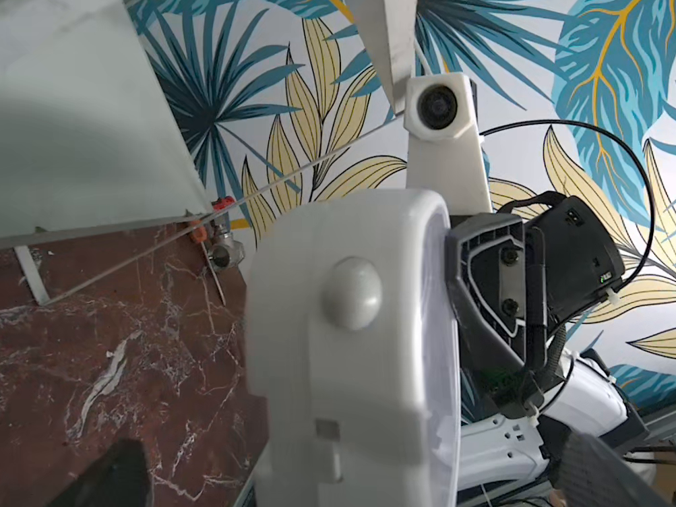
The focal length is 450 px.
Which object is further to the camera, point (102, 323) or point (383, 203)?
point (102, 323)

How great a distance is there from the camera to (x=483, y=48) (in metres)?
0.717

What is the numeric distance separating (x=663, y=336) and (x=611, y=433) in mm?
368

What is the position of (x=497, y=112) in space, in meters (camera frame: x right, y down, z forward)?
(0.269, -0.223, 0.729)

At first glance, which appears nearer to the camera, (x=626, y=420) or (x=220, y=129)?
(x=626, y=420)

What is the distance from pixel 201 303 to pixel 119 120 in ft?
1.234

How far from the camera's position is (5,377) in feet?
1.121

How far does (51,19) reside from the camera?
0.066m

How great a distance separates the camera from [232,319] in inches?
27.25

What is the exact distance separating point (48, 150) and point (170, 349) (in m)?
0.348

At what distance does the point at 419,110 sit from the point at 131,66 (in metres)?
0.225

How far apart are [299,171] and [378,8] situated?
26.55 inches

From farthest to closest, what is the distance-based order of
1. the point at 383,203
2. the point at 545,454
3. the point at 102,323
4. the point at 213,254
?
the point at 213,254, the point at 545,454, the point at 102,323, the point at 383,203

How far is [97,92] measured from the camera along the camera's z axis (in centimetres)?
27.3

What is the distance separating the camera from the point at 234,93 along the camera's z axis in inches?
31.33

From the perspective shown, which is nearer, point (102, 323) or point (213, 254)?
point (102, 323)

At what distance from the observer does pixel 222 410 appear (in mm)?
581

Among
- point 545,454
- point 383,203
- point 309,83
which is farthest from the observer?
point 309,83

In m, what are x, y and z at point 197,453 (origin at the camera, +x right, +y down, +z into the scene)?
(-0.146, 0.193, 0.508)

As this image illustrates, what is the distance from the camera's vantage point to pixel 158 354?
1.664ft

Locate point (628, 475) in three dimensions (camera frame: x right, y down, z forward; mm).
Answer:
(50, 35, 81)

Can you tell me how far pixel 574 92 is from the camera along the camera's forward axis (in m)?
0.703

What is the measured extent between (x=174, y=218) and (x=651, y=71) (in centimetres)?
75.9
